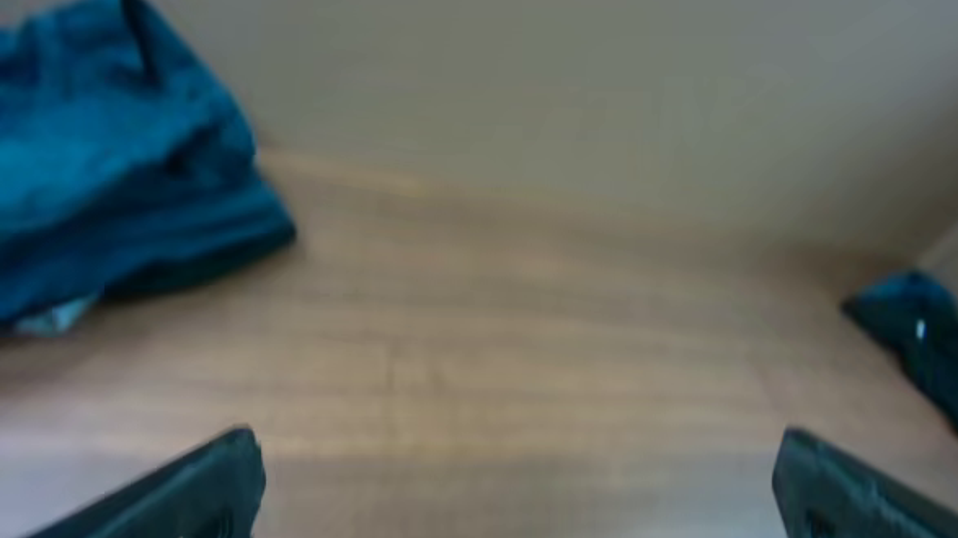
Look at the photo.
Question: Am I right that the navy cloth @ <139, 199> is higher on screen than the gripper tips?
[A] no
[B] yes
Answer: [B]

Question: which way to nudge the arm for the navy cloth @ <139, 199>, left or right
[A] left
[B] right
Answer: [A]

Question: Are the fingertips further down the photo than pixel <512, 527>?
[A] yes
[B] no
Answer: [B]

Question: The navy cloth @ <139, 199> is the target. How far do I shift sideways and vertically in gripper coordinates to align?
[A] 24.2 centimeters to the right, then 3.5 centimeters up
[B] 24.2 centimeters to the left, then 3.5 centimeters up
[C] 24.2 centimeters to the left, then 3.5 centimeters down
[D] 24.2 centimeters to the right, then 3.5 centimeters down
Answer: [C]

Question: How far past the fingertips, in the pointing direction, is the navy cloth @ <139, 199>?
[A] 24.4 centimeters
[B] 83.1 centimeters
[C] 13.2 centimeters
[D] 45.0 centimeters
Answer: [A]

